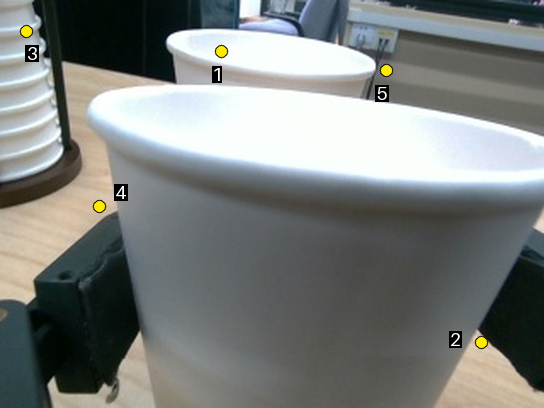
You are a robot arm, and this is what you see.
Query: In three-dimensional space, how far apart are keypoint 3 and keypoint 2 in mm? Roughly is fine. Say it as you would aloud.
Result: Two hundred eighty-eight millimetres
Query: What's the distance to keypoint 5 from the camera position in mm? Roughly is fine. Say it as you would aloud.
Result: One thousand four hundred thirty-seven millimetres
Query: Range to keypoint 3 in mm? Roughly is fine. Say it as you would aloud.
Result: Two hundred five millimetres
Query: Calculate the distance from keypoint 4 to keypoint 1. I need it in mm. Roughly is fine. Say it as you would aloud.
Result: One hundred twenty-five millimetres
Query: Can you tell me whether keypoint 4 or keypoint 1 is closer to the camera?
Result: Keypoint 1
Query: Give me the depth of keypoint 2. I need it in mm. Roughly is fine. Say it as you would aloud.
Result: One hundred seventy-four millimetres
